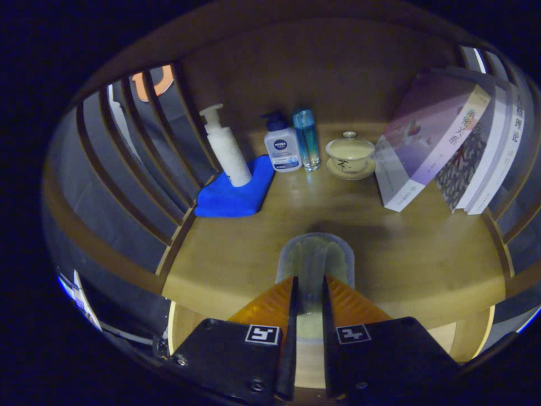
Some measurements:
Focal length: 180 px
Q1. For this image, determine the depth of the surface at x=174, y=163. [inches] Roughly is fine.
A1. 12 inches.

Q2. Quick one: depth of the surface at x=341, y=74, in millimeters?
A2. 195 millimeters.

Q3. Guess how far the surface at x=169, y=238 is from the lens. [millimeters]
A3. 270 millimeters.

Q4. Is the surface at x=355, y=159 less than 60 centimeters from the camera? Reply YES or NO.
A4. YES.

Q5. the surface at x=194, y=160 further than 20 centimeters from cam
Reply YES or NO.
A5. YES.

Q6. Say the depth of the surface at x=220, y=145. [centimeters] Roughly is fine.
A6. 28 centimeters.

